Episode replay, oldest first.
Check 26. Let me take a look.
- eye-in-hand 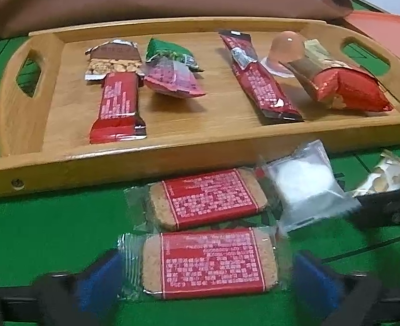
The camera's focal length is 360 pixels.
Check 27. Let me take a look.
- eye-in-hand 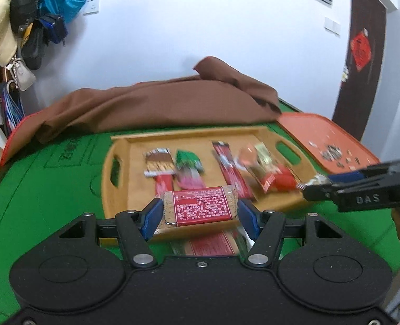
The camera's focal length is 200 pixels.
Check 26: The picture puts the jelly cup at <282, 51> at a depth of 32.3 centimeters.
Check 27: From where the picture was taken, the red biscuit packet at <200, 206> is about 15.4 centimeters away.
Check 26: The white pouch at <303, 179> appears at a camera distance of 20.0 centimeters.
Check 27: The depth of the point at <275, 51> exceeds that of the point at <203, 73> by 20.3 centimeters.
